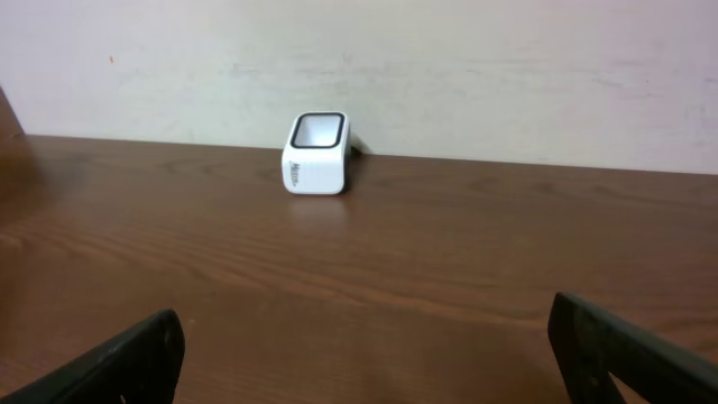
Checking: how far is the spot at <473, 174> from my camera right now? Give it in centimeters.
54.5 cm
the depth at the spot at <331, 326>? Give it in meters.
0.313 m
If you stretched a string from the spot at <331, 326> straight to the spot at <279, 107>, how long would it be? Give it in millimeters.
438 mm
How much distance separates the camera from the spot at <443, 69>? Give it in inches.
21.0 in
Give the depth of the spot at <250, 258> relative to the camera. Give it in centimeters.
40.0 cm
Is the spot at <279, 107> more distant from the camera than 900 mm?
no
